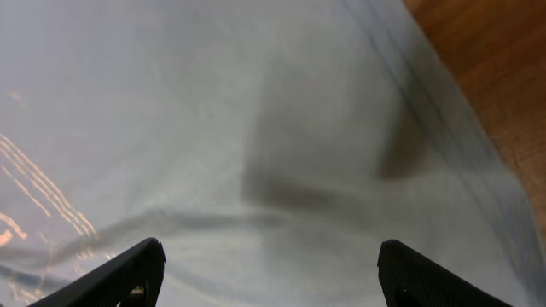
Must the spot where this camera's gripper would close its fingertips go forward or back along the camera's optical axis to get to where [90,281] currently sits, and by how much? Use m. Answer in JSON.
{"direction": "back", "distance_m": 0.032}

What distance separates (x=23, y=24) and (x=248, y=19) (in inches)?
5.59

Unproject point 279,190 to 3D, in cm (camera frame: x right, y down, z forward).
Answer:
(0.5, 2.0, 14.6)

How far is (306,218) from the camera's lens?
147 millimetres

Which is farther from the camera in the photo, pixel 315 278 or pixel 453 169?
pixel 315 278

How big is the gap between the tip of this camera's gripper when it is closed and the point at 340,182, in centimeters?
5.4

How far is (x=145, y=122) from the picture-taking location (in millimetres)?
158

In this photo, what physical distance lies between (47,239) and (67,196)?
72 millimetres

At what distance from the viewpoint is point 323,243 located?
0.150 metres

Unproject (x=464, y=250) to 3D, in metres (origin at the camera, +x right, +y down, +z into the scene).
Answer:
(0.089, 0.045, 0.125)

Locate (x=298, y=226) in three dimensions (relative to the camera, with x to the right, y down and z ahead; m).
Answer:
(0.015, 0.040, 0.151)

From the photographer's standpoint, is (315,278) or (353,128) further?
(315,278)

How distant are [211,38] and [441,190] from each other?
122mm

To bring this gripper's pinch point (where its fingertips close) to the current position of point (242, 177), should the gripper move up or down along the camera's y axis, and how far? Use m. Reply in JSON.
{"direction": "up", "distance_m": 0.021}

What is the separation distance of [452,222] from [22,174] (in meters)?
0.297

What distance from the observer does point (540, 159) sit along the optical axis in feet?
0.336

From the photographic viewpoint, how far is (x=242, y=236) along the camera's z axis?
0.167m

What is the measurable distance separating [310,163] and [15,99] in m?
0.205

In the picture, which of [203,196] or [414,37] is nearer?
[414,37]

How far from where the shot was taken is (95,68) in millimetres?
155

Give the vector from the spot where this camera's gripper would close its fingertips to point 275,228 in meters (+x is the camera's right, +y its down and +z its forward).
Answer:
(0.003, 0.008, 0.062)

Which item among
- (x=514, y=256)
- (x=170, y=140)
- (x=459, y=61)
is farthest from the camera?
(x=170, y=140)

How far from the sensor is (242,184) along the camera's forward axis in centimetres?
15.2

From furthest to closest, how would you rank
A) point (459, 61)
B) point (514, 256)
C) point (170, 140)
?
point (170, 140) → point (514, 256) → point (459, 61)

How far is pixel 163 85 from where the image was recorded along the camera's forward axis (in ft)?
0.473

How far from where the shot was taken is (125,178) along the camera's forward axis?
18.1 cm

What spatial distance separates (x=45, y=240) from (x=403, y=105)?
1.016 ft
